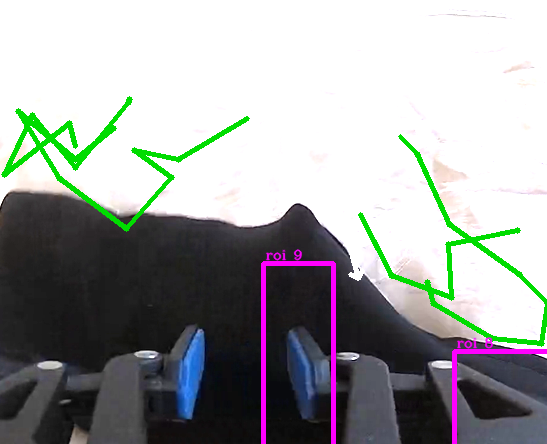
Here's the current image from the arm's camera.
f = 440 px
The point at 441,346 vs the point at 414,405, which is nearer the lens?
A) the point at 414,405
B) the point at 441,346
A

